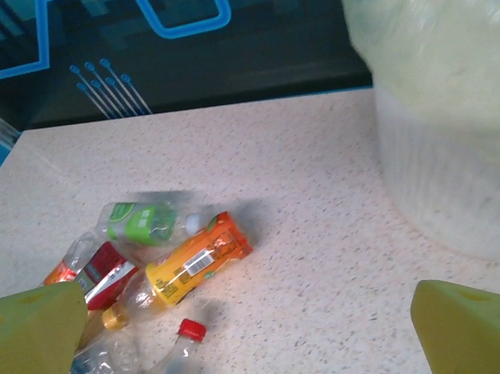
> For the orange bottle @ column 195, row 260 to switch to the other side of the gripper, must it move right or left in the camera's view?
right
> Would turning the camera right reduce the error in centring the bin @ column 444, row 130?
yes
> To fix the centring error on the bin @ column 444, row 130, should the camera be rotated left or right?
right
